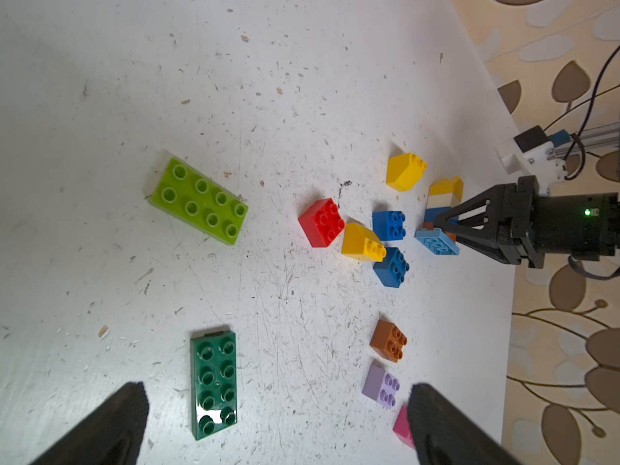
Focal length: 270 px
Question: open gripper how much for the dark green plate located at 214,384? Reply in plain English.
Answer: About 0.033 meters.

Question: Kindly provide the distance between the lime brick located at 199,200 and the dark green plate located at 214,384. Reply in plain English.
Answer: Around 0.122 meters, point to point.

